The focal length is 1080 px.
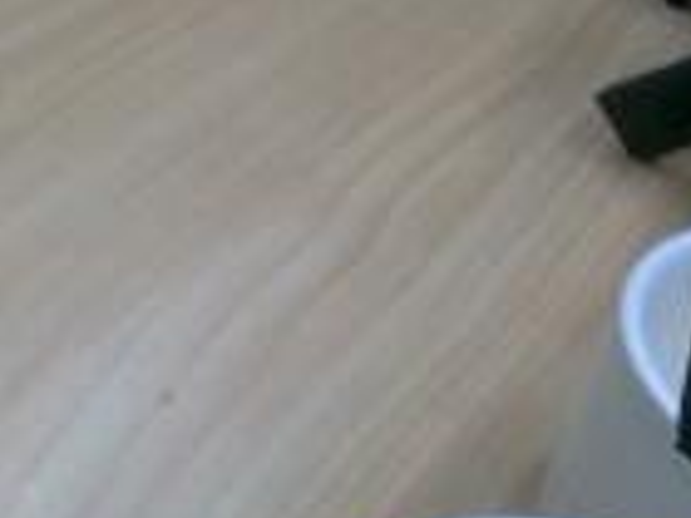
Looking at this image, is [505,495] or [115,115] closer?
[505,495]

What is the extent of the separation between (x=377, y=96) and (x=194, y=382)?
13.0 centimetres

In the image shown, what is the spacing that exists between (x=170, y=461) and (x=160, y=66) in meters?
0.153

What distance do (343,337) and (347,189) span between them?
0.057m

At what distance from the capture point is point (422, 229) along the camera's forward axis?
30.1 centimetres

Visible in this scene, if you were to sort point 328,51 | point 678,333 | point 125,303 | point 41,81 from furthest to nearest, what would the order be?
point 328,51 > point 41,81 > point 125,303 > point 678,333

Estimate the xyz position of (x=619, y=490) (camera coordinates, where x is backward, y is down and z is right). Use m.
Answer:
(-0.189, 0.040, 0.046)

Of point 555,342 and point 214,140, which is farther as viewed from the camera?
point 214,140

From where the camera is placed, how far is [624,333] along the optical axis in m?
0.184

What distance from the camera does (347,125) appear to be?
0.331 meters

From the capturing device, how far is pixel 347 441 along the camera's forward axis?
0.247 metres

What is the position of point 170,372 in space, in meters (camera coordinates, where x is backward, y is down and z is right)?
(-0.254, 0.027, -0.043)

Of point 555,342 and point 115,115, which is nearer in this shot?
point 555,342

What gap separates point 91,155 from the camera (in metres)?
0.309

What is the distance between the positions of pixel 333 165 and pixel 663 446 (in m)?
0.162

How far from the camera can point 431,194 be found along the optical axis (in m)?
0.312

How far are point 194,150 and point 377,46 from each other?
8.3cm

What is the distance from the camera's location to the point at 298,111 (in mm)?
334

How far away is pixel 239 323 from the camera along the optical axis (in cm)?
26.8

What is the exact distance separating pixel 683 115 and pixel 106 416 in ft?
0.592

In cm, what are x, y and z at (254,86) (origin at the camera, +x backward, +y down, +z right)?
(-34.0, -5.4, -3.0)

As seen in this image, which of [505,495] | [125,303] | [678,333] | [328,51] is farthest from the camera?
[328,51]

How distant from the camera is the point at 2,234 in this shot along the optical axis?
0.282 m
